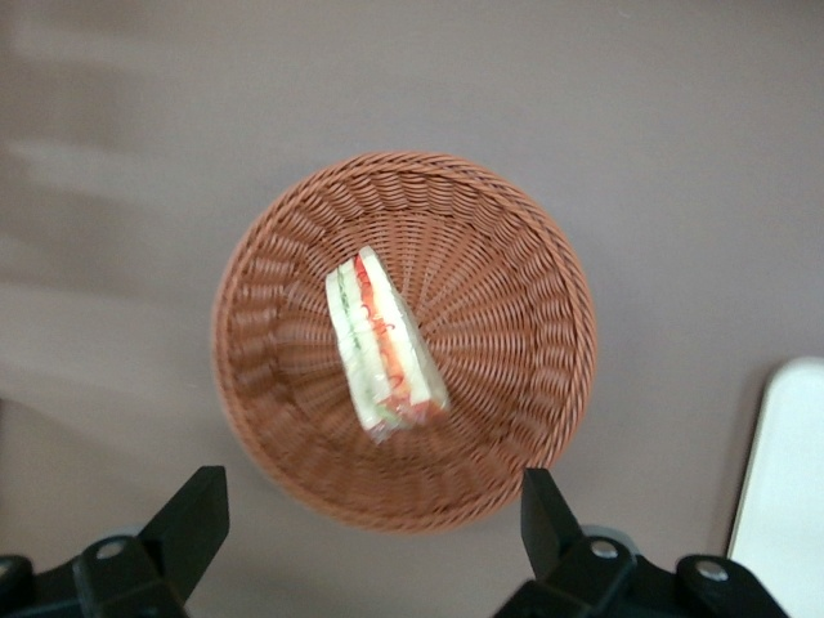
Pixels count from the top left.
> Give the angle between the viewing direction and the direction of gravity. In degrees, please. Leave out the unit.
3
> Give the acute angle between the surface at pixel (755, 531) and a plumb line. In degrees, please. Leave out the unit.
90
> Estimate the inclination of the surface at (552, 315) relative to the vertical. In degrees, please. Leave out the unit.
25
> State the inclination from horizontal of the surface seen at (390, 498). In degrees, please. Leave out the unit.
53
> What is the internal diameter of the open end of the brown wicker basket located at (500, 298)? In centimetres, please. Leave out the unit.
27
